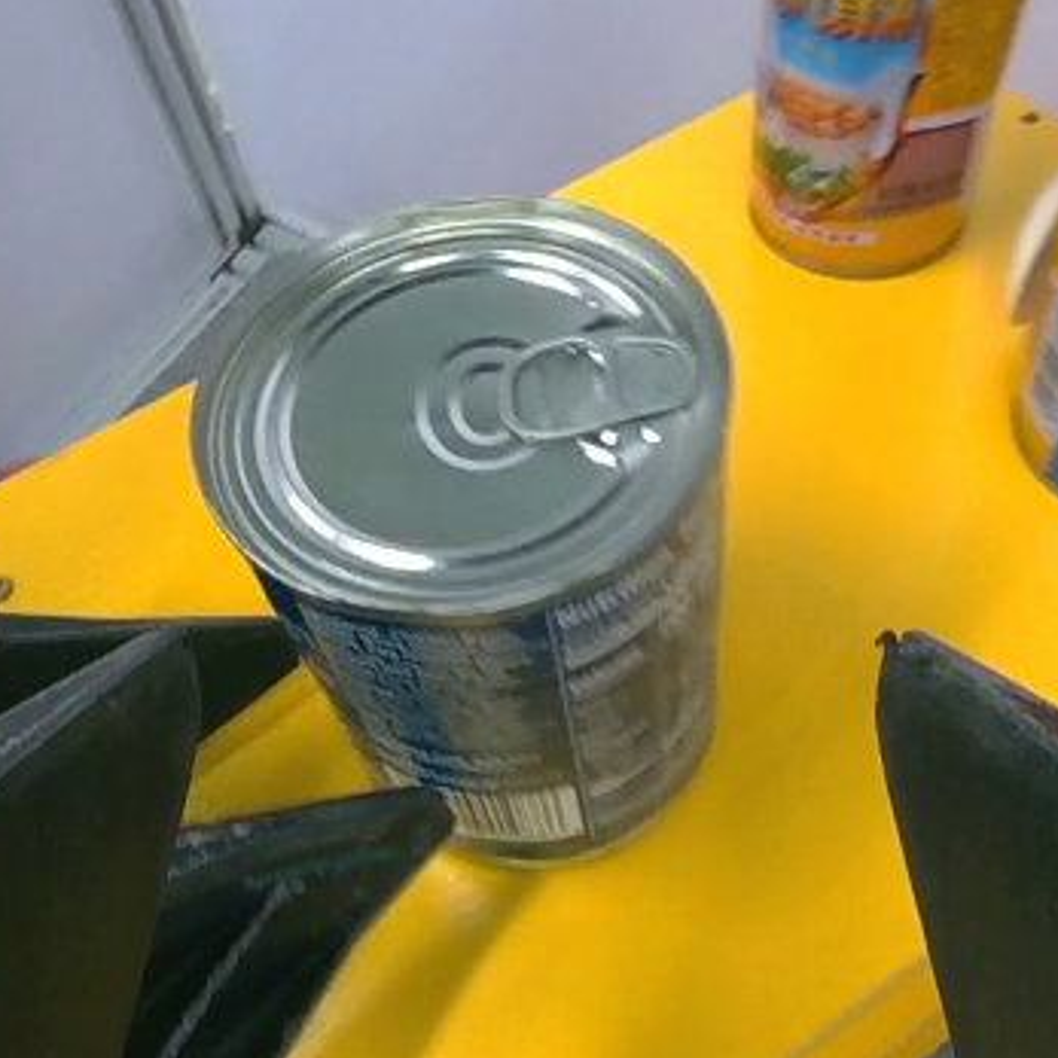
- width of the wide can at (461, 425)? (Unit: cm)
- 7.9 cm
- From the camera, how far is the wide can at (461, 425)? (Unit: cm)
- 18.4 cm
